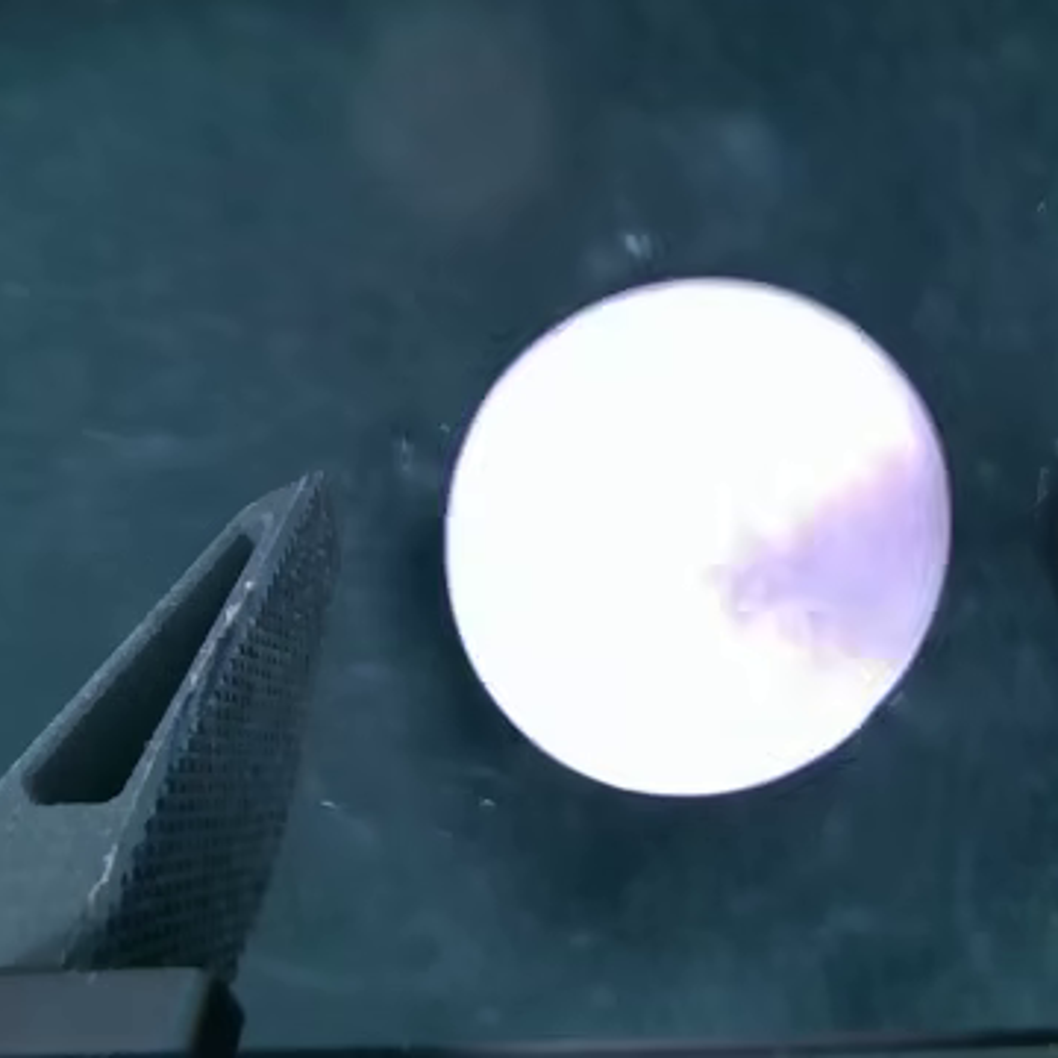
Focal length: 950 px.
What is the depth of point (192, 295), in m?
0.14
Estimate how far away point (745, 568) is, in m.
0.12
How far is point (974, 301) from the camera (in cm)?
14.5
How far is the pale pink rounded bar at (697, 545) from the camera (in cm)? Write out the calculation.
Real span: about 6.8 cm
Opposite edges: (697, 280), (697, 792)
Span in pixels = 792 - 280 = 512 px
Depth = focal length * real span / span in pixels = 950 * 6.8 / 512 = 12.6 cm
